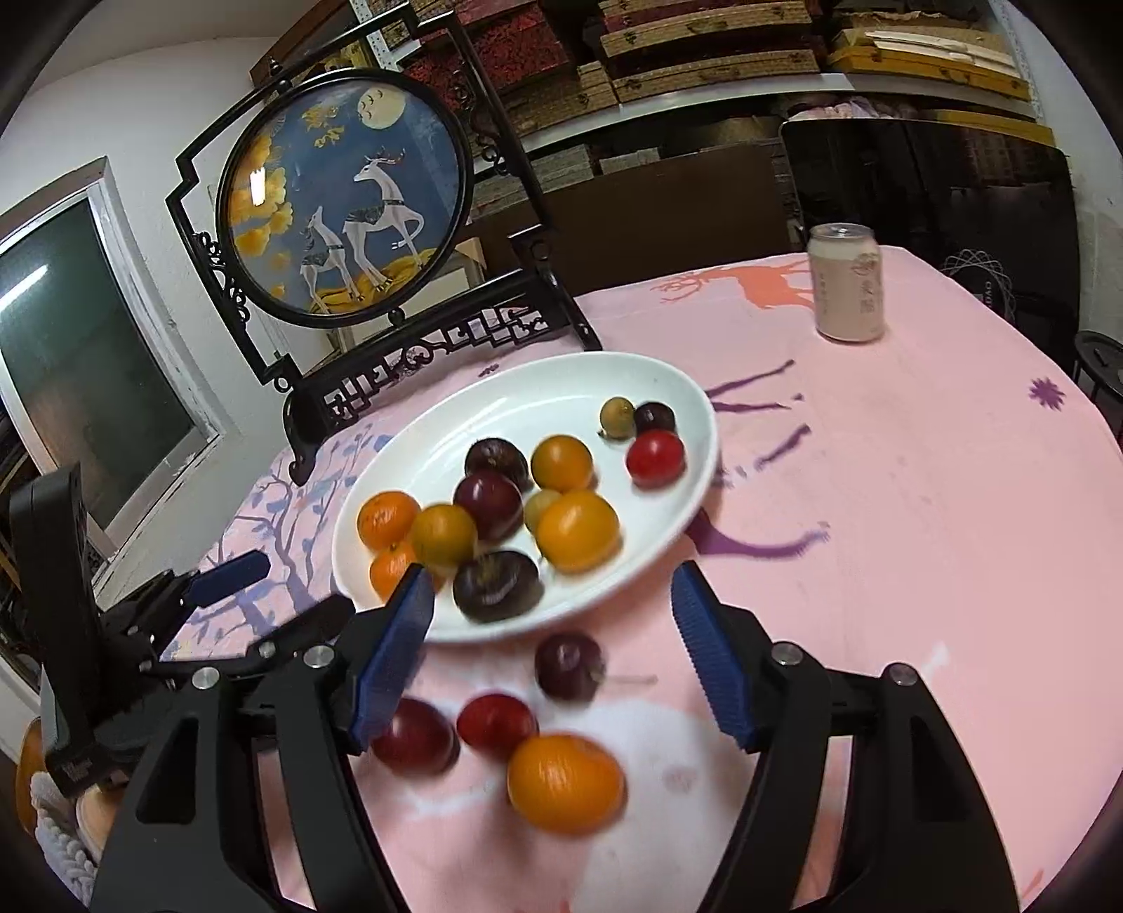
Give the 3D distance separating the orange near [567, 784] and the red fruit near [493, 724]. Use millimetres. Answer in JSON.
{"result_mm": 43}
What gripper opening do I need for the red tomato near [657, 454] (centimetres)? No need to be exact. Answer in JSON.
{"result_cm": 3}
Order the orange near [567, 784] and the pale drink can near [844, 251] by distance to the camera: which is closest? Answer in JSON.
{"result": "orange"}
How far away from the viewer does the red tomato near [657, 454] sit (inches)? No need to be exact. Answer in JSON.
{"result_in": 9}
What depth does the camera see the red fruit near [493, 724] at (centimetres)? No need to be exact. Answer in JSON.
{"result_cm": 14}
